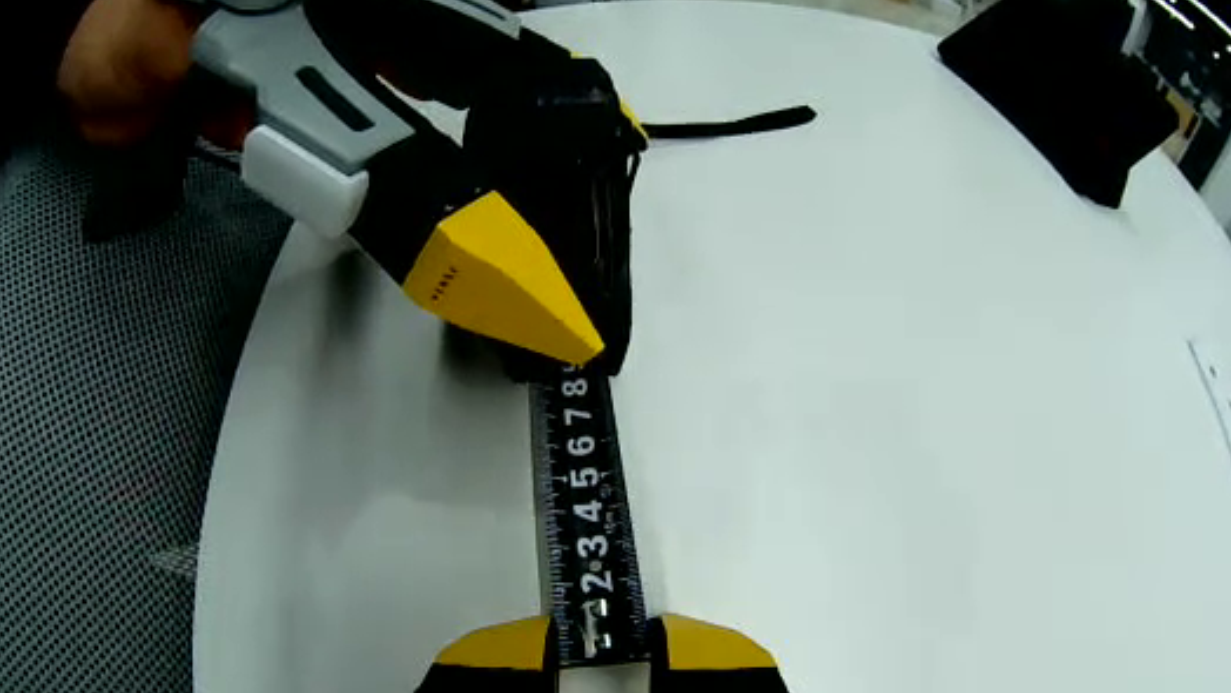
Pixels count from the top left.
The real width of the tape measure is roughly two centimetres.
